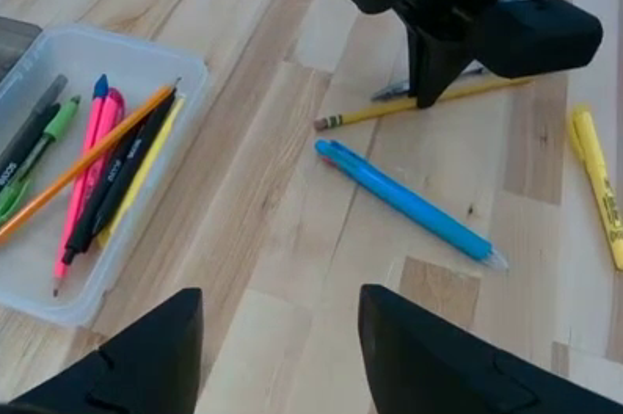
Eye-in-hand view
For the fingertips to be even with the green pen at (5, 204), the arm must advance nine inches.
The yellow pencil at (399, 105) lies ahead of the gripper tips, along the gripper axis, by twelve inches.
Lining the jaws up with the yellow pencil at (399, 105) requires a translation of four inches right and zero inches up.
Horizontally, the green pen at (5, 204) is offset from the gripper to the left.
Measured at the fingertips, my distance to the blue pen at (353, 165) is ten inches.
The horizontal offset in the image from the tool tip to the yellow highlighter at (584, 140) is nine inches right.
